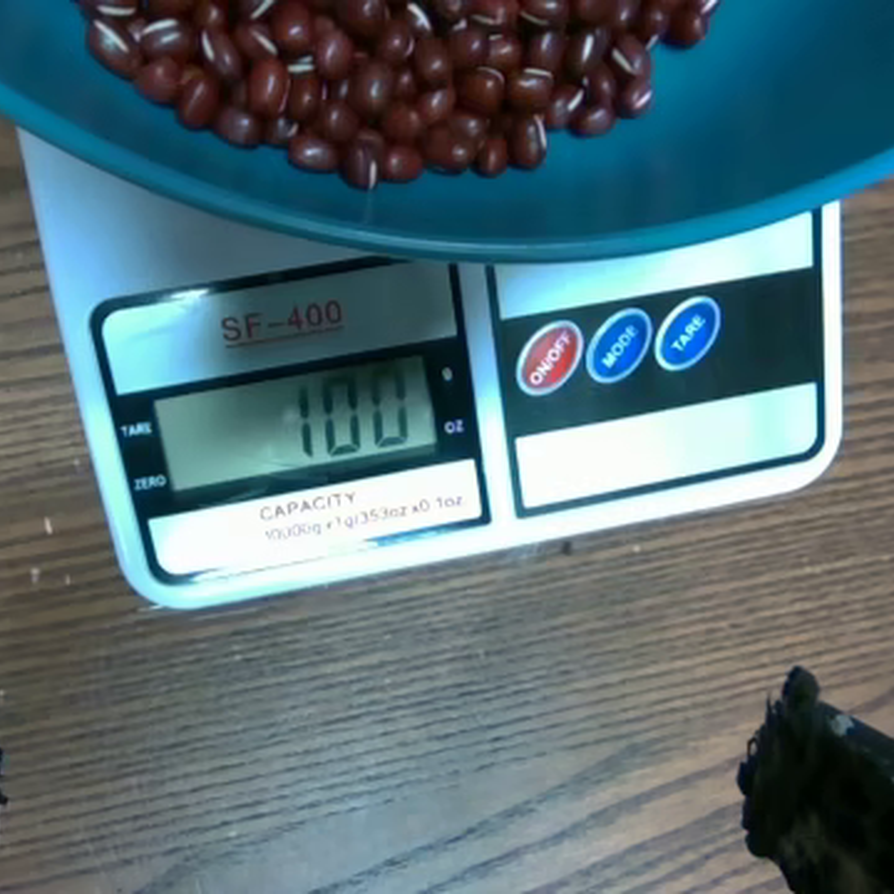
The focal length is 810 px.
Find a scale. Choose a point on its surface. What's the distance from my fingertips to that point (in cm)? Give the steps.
Where the fingertips would meet: at (382, 734), depth ≈ 9.5 cm
Scale: at (368, 413), depth ≈ 15.7 cm
Ahead = object depth − fingertip depth = 15.7 − 9.5 = 6.2 cm
Right of the fingertips ≈ -0.3 cm
Down from the fingertips ≈ -4.1 cm
Distance = √(ahead² + right² + down²) = √(6.2² + (-0.3)² + (-4.1)²) = 7.4 cm
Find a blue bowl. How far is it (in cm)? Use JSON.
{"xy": [815, 98], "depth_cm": 10.0}
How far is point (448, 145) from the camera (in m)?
0.12
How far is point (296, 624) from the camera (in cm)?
17.8
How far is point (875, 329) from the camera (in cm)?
18.5
